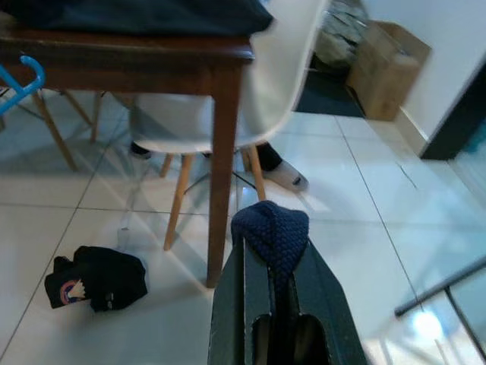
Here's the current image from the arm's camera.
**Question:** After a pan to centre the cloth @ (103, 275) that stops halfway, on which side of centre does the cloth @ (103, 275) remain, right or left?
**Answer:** left

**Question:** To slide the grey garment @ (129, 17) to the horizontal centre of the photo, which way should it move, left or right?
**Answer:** right

